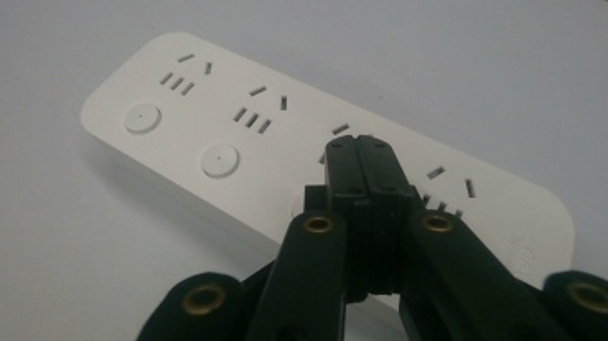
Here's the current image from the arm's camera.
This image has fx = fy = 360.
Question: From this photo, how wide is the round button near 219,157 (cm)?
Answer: Approximately 1.4 cm

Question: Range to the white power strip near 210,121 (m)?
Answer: Approximately 0.152 m

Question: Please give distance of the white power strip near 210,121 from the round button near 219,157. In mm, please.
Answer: Approximately 20 mm

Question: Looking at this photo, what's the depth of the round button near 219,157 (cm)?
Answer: Approximately 14.2 cm

